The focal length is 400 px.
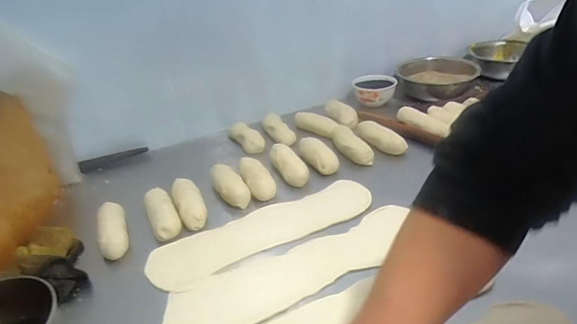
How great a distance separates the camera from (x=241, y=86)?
111.9 cm

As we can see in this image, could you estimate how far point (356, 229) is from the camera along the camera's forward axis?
0.62 m

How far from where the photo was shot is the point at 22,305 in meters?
0.46

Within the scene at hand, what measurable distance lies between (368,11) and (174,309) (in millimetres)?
1050

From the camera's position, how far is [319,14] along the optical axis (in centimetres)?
107.2

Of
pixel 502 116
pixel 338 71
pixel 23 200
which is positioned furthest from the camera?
pixel 338 71

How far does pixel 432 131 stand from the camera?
851 millimetres

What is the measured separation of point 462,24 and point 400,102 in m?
0.73

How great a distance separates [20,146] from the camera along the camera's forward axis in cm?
67.6

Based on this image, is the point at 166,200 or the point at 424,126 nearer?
the point at 166,200

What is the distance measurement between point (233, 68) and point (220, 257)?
0.58 meters

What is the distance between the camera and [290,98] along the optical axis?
135.0cm

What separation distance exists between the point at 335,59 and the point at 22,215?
100.9 cm

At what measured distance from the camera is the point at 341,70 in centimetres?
139.4

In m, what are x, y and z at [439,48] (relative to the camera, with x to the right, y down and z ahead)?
(0.582, -0.439, 1.547)

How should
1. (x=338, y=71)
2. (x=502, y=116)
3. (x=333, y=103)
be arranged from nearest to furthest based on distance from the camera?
(x=502, y=116) < (x=333, y=103) < (x=338, y=71)

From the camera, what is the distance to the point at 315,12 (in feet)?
3.47

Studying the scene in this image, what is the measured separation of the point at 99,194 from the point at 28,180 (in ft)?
0.46

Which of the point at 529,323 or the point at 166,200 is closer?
the point at 529,323

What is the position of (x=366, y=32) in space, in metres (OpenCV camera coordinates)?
(0.259, -0.430, 1.313)

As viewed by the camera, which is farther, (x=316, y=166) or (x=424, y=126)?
(x=424, y=126)

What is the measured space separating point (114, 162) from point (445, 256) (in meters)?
0.74

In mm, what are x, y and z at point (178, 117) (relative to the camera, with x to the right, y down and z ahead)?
(-297, -119, 1053)
